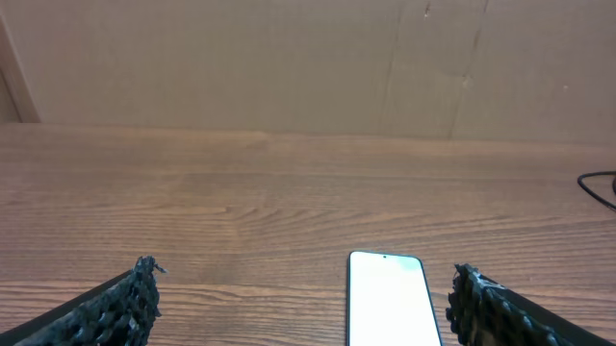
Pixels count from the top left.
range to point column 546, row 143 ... 0.629 m.
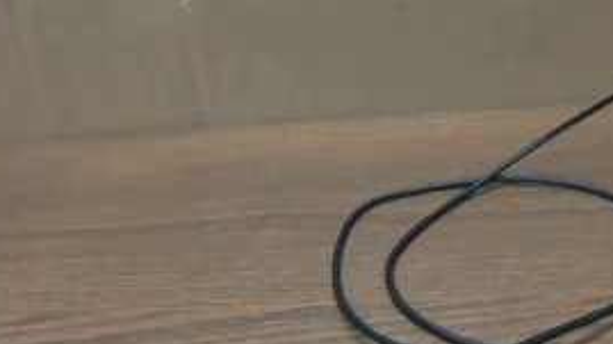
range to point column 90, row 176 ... 0.595 m.
